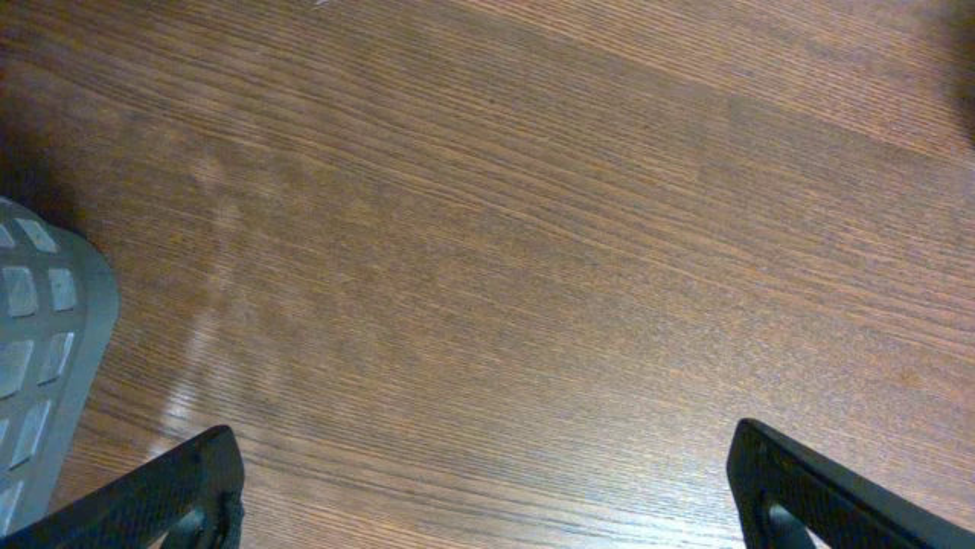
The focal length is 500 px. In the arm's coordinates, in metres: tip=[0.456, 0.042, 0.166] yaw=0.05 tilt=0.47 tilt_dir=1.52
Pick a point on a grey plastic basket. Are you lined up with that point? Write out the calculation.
Grey plastic basket: at (58, 295)
Going straight down, the gripper lands at: (471, 342)
Offset right in the image: about -0.171 m
Offset up in the image: about 0.027 m
Image right, in the arm's axes = (cos(yaw), sin(yaw)) = (cos(0.05), sin(0.05)) = (0.999, 0.050)
Image up, in the arm's axes = (-sin(yaw), cos(yaw)) = (-0.050, 0.999)
Move = offset right * image right + offset up * image up = -0.171 * (0.999, 0.050) + 0.027 * (-0.050, 0.999) = (-0.172, 0.018) m
Target = tip + move = (0.456, 0.042) + (-0.172, 0.018) = (0.284, 0.060) m
Distance to move = sqrt((-0.172)^2 + 0.018^2) = 0.173 m
Lined up (within 0.02 m)? 0.173 >= 0.02, so no
